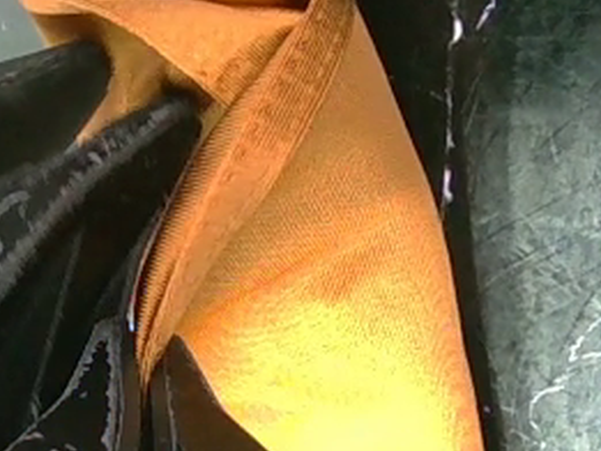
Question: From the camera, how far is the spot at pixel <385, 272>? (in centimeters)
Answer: 16.5 cm.

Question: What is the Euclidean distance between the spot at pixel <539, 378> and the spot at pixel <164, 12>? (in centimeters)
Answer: 10.4 cm.

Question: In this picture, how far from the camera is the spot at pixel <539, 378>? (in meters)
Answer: 0.189 m.

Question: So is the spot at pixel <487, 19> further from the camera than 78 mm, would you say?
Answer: Yes.

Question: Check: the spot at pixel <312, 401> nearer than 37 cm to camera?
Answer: Yes.

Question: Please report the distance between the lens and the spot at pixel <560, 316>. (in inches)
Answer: 7.1 in.

